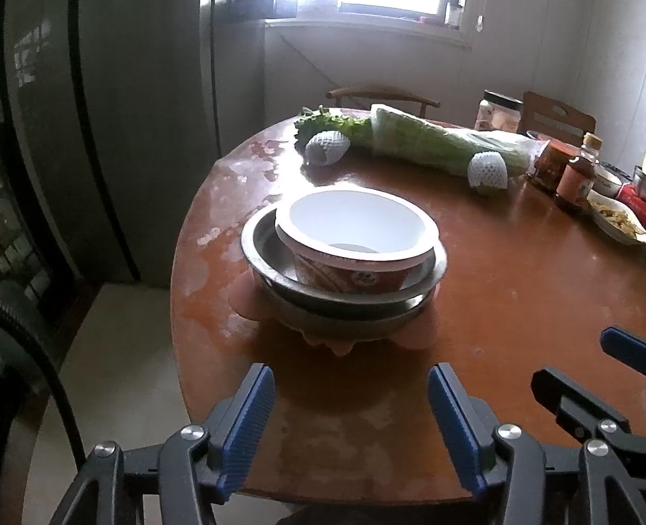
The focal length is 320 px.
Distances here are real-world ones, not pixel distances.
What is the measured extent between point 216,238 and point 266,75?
1.249 m

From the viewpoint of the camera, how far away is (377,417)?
7.70 inches

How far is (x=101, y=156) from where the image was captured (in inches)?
34.37

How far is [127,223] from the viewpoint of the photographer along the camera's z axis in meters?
1.063

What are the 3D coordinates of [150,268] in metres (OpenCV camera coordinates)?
(-0.728, 0.012, 1.206)

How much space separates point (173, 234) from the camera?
3.545 feet

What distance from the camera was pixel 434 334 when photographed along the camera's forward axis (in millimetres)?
213

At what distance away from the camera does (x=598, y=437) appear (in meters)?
0.068

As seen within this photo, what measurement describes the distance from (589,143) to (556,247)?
0.218 metres

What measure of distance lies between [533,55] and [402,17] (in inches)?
25.49

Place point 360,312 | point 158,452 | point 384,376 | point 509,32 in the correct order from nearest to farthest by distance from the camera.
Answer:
point 158,452
point 360,312
point 384,376
point 509,32

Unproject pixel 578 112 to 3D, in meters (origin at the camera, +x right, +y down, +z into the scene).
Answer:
(1.135, -0.727, 0.989)

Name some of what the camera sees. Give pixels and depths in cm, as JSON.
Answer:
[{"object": "pink plate", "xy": [248, 305], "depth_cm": 22.6}]

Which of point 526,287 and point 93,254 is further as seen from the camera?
point 93,254

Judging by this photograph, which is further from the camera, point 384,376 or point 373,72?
point 373,72

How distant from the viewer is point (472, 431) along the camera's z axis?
0.071m

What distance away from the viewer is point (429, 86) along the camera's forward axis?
4.086ft

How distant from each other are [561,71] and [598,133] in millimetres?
377
